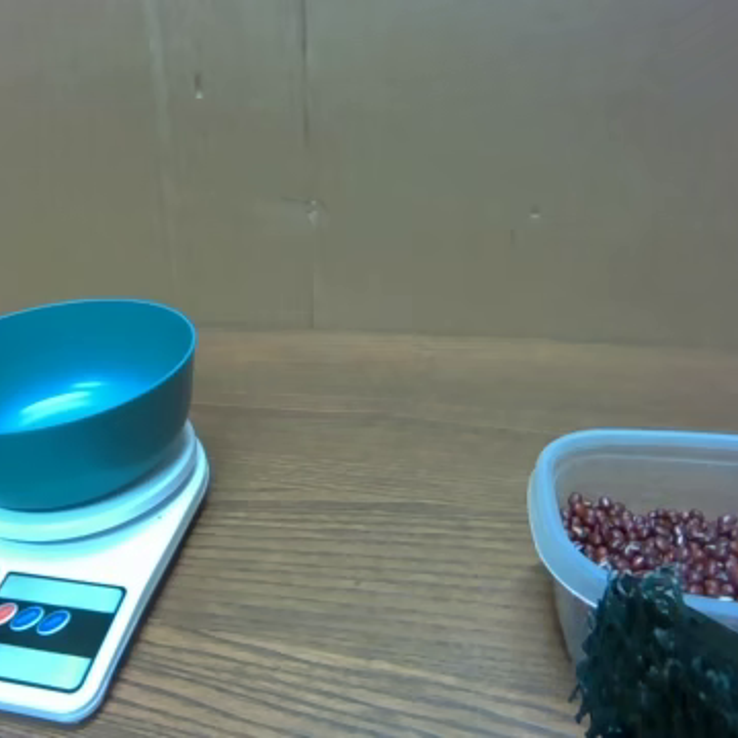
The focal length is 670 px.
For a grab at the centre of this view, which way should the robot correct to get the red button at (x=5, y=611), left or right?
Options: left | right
left
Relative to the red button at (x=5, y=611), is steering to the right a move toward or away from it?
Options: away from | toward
away from
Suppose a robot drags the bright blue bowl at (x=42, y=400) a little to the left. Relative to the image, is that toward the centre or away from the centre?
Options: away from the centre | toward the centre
away from the centre
